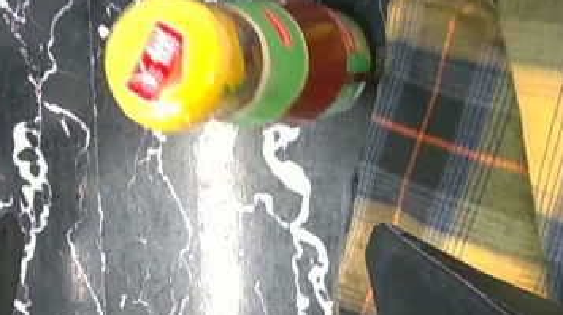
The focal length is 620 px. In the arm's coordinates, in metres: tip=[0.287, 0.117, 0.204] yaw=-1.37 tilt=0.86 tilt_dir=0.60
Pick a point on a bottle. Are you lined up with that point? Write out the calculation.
Bottle: at (191, 60)
Spot straight below the gripper: (342, 157)
Offset right in the picture ≈ 0.001 m
Offset up in the picture ≈ 0.041 m
Picture right, in the arm's axes = (cos(yaw), sin(yaw)) = (cos(-1.37), sin(-1.37)) = (0.199, -0.980)
Picture up, in the arm's axes = (-sin(yaw), cos(yaw)) = (0.980, 0.199)
Move = offset right * picture right + offset up * picture up = 0.001 * (0.199, -0.980) + 0.041 * (0.980, 0.199) = (0.040, 0.007) m
Goal = tip + move = (0.287, 0.117) + (0.040, 0.007) = (0.327, 0.124) m
Distance to move = sqrt(0.040^2 + 0.007^2) = 0.041 m
Lined up (within 0.02 m)? 0.041 >= 0.02, so no
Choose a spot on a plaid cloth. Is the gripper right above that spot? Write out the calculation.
Plaid cloth: at (532, 146)
Spot straight below the gripper: (342, 157)
Offset right in the picture ≈ 0.085 m
Offset up in the picture ≈ 0.011 m
Picture right, in the arm's axes = (cos(yaw), sin(yaw)) = (cos(-1.37), sin(-1.37)) = (0.199, -0.980)
Picture up, in the arm's axes = (-sin(yaw), cos(yaw)) = (0.980, 0.199)
Move = offset right * picture right + offset up * picture up = 0.085 * (0.199, -0.980) + 0.011 * (0.980, 0.199) = (0.028, -0.081) m
Goal = tip + move = (0.287, 0.117) + (0.028, -0.081) = (0.315, 0.036) m
Distance to move = sqrt(0.028^2 + (-0.081)^2) = 0.086 m
Lined up (within 0.02 m)? 0.086 >= 0.02, so no
